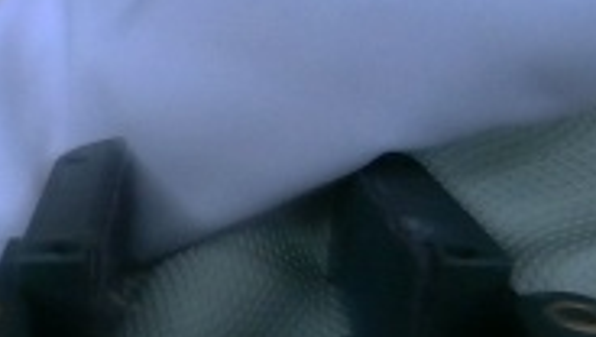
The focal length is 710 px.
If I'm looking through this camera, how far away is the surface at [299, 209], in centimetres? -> Approx. 10 cm.
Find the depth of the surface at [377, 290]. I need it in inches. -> Approx. 3 in.
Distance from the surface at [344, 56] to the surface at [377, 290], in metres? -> Approx. 0.03 m.
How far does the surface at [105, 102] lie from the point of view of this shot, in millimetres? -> Approx. 91 mm.
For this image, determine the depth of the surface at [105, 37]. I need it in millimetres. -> Approx. 91 mm.
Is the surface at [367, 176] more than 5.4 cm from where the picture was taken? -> Yes.
